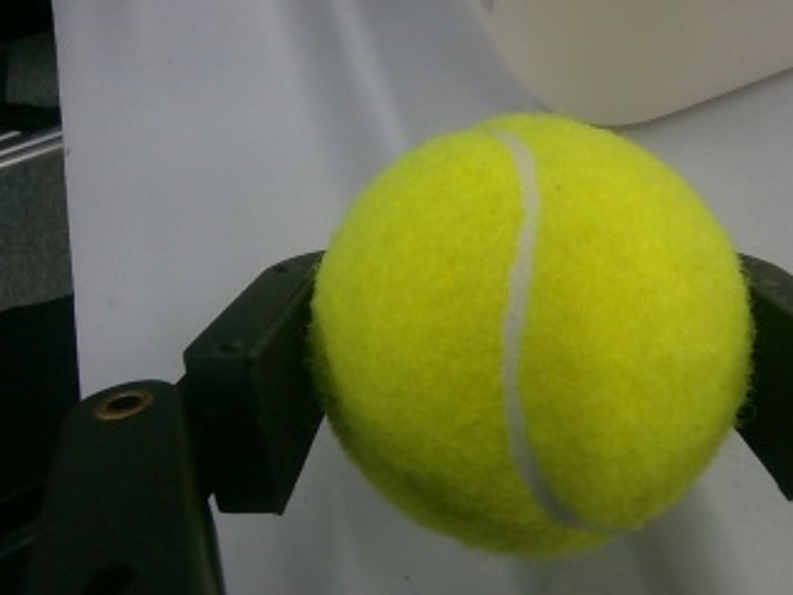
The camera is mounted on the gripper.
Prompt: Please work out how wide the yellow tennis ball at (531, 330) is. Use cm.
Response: 6 cm

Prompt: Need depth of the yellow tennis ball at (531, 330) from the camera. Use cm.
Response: 7 cm

